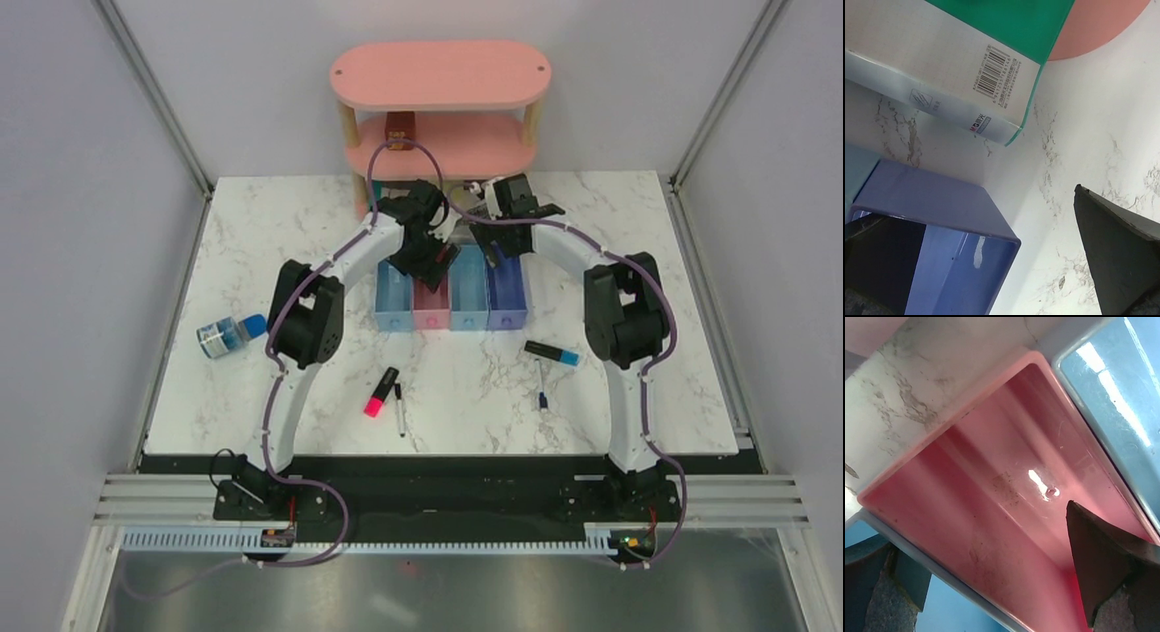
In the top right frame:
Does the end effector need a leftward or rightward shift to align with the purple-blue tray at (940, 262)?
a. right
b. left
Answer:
b
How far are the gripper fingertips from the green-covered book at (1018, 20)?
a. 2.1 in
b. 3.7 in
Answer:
b
